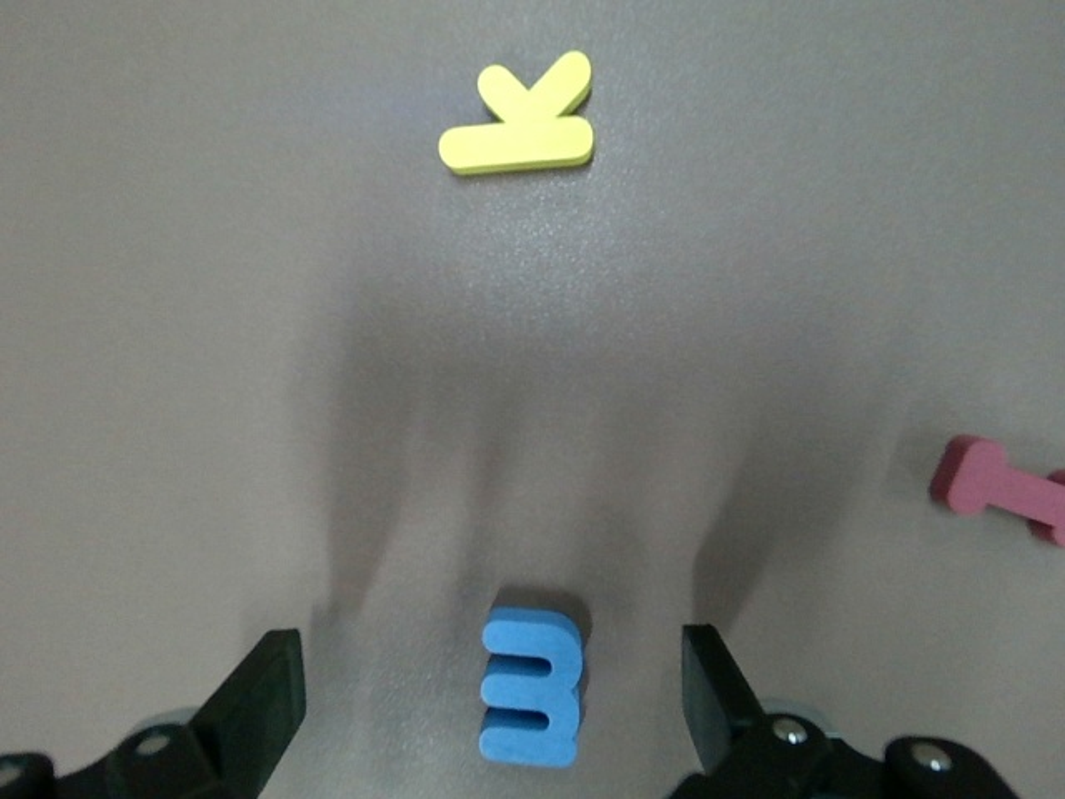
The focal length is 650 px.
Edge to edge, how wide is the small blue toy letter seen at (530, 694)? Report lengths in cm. It measures about 2.2 cm.
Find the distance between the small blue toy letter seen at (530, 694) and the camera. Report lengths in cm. I'd estimate 15.1 cm.
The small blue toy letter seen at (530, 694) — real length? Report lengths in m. I'd say 0.038 m.
